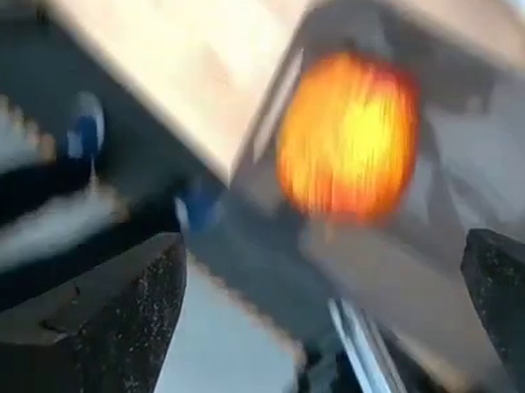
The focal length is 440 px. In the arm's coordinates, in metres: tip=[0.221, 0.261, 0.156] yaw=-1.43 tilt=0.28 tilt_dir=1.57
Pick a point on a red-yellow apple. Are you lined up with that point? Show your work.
Red-yellow apple: pixel (347, 137)
Spot straight below the gripper: (376, 134)
Gap right in the image ≈ -0.014 m
Gap up in the image ≈ -0.002 m
Image right, in the arm's axes = (cos(yaw), sin(yaw)) = (cos(-1.43), sin(-1.43)) = (0.140, -0.990)
Image up, in the arm's axes = (-sin(yaw), cos(yaw)) = (0.990, 0.140)
Move = gap right × image right + gap up × image up = -0.014 × (0.140, -0.990) + (-0.002) × (0.990, 0.140) = (-0.004, 0.014) m
Goal = tip + move = (0.221, 0.261) + (-0.004, 0.014) = (0.217, 0.275) m
Distance to move = √((-0.004)² + 0.014²) = 0.015 m
Lined up (within 0.02 m)? 0.015 < 0.02, so yes
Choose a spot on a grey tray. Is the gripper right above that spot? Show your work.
Grey tray: pixel (509, 164)
Spot straight below the gripper: (376, 134)
Gap right in the image ≈ 0.074 m
Gap up in the image ≈ -0.027 m
Image right, in the arm's axes = (cos(yaw), sin(yaw)) = (cos(-1.43), sin(-1.43)) = (0.140, -0.990)
Image up, in the arm's axes = (-sin(yaw), cos(yaw)) = (0.990, 0.140)
Move = gap right × image right + gap up × image up = 0.074 × (0.140, -0.990) + (-0.027) × (0.990, 0.140) = (-0.016, -0.077) m
Goal = tip + move = (0.221, 0.261) + (-0.016, -0.077) = (0.205, 0.184) m
Distance to move = √((-0.016)² + (-0.077)²) = 0.079 m
Lined up (within 0.02 m)? 0.079 ≥ 0.02, so no
